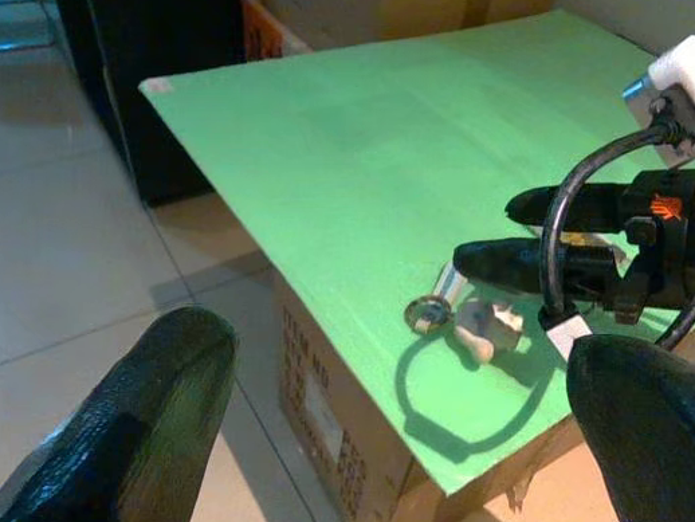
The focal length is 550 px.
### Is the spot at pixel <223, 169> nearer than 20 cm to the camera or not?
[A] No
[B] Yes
A

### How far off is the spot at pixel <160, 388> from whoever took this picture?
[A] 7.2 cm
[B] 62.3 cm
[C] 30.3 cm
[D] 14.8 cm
A

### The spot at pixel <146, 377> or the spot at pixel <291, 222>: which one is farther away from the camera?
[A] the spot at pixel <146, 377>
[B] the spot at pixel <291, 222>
B

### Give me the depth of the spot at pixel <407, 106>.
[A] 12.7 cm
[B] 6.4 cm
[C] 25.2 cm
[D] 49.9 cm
D

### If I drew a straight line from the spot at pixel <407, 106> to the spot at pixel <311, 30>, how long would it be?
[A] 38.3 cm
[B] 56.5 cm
A

